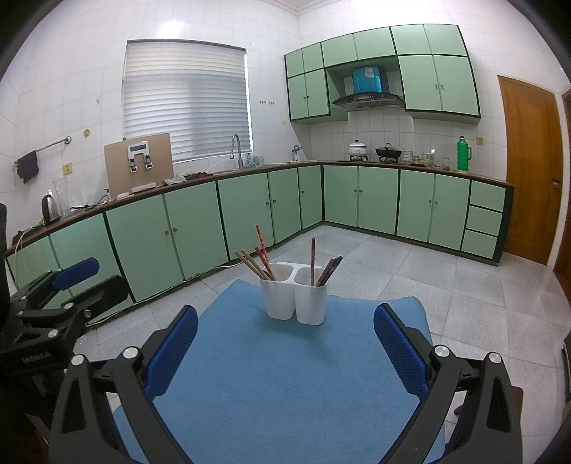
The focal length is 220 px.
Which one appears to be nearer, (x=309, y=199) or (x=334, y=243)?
(x=334, y=243)

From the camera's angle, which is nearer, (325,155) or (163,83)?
(163,83)

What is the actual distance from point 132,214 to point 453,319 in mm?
2135

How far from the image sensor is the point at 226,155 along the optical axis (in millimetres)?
2139

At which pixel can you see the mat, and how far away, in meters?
(286,386), 0.337 meters

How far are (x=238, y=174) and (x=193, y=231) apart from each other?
1.885 ft

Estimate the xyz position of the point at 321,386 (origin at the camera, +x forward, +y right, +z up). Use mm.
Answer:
(329, 65, -257)

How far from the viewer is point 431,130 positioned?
184.1 centimetres

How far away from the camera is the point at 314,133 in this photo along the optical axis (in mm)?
2973

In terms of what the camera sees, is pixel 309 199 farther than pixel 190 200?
Yes

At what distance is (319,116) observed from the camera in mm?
2350

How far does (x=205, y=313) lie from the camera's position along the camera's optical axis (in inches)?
21.45

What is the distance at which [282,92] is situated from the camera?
2.448 metres

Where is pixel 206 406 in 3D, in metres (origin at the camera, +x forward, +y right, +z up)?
(0.291, -0.139, -0.290)

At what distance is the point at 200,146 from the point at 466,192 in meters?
2.564

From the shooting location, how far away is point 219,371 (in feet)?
1.214

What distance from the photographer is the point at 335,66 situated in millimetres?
1922

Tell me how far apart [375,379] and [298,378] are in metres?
0.145
